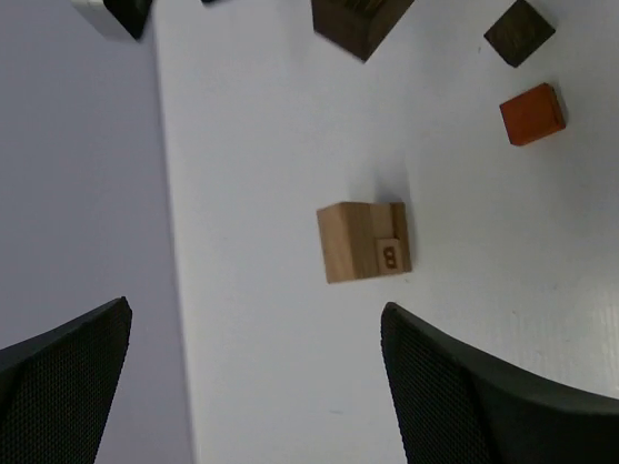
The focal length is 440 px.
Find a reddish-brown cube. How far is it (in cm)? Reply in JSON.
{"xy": [531, 113], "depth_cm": 27.7}
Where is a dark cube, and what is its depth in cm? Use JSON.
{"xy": [518, 32], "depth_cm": 28.1}
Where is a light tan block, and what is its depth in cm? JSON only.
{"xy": [360, 241], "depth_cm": 33.0}
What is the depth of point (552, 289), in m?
0.285
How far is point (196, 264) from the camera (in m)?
0.636
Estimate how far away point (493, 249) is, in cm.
31.3
